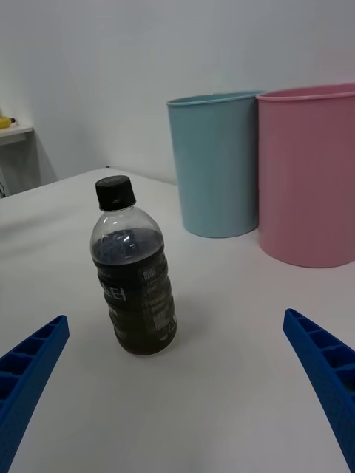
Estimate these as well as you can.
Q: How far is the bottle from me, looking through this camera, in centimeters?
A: approx. 25.1 cm
